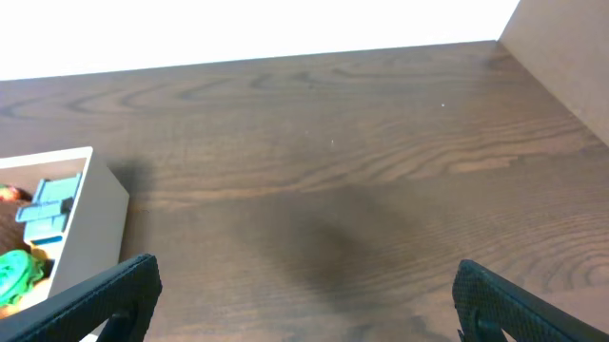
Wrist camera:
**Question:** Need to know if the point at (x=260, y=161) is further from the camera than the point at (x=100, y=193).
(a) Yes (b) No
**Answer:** (a) Yes

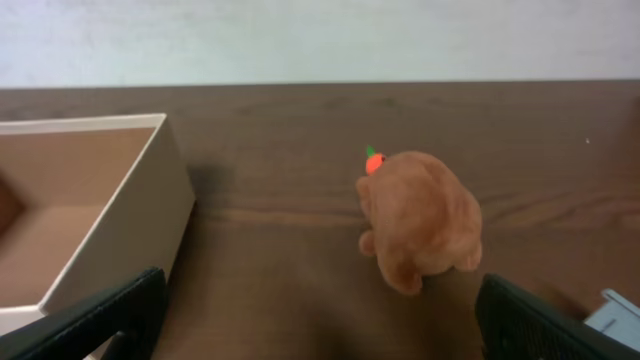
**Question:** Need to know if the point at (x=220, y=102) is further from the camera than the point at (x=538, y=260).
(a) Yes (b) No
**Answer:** (a) Yes

